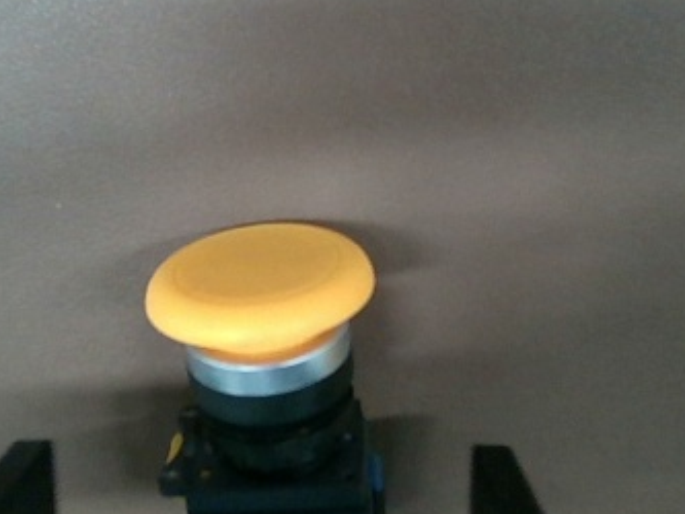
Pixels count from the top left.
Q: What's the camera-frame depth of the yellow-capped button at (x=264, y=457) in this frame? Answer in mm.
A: 138mm
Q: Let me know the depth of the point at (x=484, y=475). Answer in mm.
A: 144mm
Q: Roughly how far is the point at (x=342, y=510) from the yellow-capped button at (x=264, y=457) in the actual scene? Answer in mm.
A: 17mm
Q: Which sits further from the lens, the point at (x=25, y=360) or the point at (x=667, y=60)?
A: the point at (x=25, y=360)
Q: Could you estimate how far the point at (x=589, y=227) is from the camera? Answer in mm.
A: 154mm
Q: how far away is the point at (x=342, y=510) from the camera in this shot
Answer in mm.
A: 142mm
